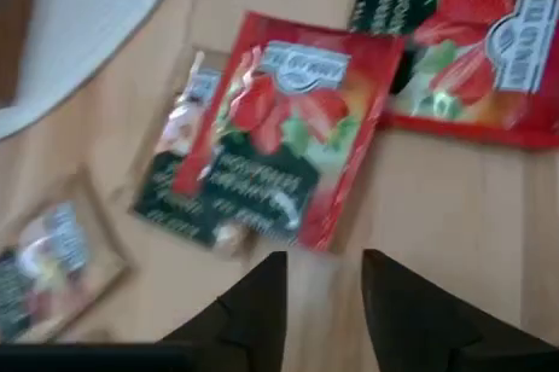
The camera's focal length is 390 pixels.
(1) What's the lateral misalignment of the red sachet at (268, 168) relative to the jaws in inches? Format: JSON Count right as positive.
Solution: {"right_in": -0.7}
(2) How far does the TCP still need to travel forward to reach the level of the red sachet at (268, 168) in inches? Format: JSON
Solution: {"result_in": 1.6}
